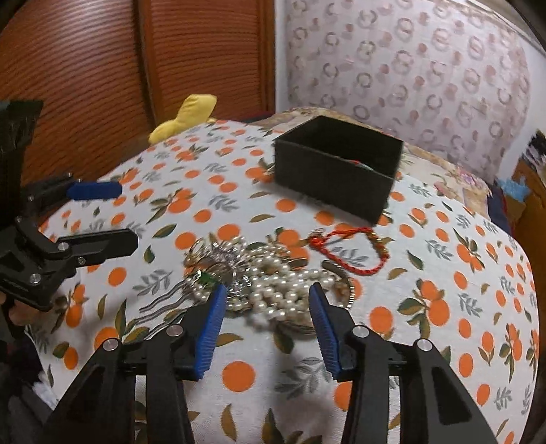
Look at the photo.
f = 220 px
Question: Compute the depth of point (445,179) in camera coordinates. Tell me briefly.
Answer: I'd say 0.854 m.

Question: In the actual world, point (145,96) is how far from the open black box seen at (337,166)? Tell me briefly.
Answer: Best guess: 0.854 m.

Question: Give the depth of the yellow plush toy seen at (185,116) relative to the camera. Tell me briefly.
Answer: I'd estimate 0.540 m.

